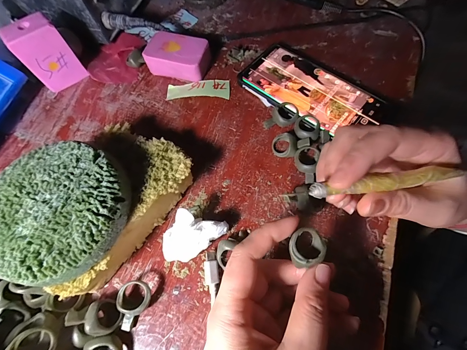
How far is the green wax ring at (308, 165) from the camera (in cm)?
23.4
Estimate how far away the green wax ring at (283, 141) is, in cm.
24.4
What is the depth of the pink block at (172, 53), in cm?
29.4
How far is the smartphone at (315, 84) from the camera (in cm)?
27.4
